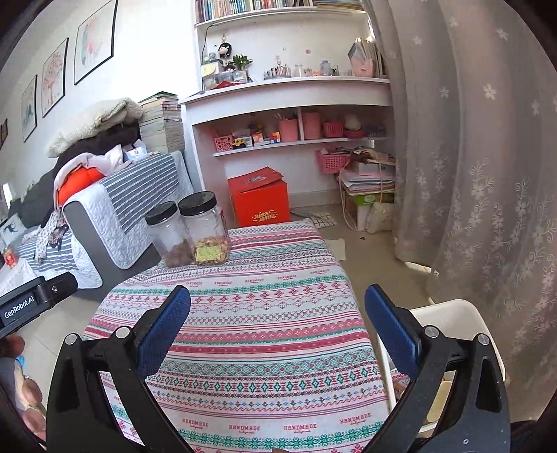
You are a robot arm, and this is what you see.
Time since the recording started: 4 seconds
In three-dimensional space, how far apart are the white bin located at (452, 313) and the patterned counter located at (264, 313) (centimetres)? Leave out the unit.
37.6
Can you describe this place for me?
This is a lived-in room with a table covered by a striped, patterned cloth in the middle and white shelves full of small items behind it. A grey sofa piled with fabrics is on the left under framed pictures, and a long grey curtain hangs on the right. Black gripper parts show at the bottom of the view.
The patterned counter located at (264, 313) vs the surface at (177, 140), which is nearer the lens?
patterned counter located at (264, 313)
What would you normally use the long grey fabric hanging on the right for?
Covering a window or doorway
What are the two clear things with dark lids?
They are storage jars with something inside them.
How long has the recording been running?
4 seconds
